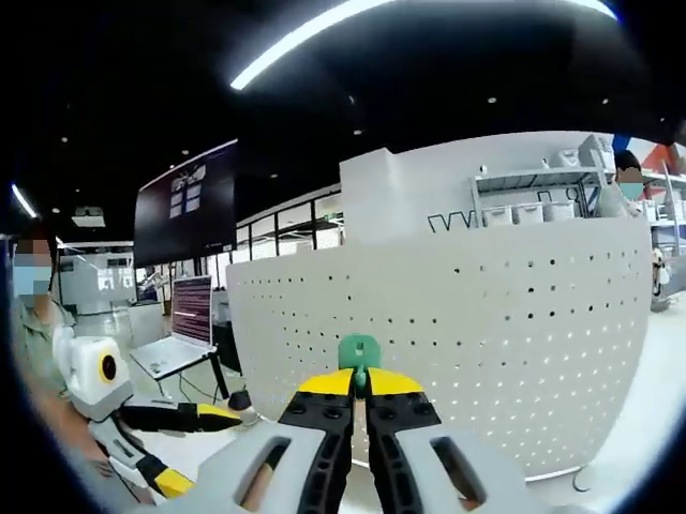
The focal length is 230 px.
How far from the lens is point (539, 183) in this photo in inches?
69.31

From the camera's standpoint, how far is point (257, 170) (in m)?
3.074

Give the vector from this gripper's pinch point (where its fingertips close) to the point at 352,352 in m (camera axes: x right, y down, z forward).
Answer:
(-0.014, -0.002, -0.001)

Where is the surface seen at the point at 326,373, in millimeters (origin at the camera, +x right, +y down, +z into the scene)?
(-43, 159, 300)

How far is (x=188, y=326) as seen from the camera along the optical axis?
642mm

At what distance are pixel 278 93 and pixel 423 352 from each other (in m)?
2.514

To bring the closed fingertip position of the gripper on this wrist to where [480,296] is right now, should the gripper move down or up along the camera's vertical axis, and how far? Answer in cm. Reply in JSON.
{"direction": "up", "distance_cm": 2.3}

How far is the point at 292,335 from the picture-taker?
331 millimetres

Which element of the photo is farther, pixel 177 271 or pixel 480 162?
pixel 177 271

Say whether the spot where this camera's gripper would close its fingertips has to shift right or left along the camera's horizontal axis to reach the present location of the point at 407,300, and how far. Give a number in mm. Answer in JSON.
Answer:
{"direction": "right", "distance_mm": 44}

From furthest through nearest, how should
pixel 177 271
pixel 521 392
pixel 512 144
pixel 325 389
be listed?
1. pixel 177 271
2. pixel 512 144
3. pixel 521 392
4. pixel 325 389

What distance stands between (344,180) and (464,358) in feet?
10.081

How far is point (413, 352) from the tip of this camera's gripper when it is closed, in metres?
0.129

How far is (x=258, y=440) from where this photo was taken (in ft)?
0.147

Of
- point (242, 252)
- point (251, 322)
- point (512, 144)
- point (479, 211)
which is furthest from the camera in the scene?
point (242, 252)

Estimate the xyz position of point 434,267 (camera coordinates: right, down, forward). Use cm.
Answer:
(8.0, 0.4, 22.2)

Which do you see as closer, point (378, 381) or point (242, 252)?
point (378, 381)

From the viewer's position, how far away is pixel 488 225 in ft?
5.823

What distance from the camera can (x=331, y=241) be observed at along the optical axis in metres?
3.989

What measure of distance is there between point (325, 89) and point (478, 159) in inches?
74.25

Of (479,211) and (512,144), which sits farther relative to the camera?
(512,144)

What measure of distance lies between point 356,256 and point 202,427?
265 millimetres

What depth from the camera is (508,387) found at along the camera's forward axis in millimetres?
179

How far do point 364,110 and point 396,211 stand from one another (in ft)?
4.194

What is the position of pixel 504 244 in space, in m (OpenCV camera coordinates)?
(0.142, -0.018, 0.185)

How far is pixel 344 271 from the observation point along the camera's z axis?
277 millimetres

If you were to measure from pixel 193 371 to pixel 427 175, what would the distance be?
11.587ft
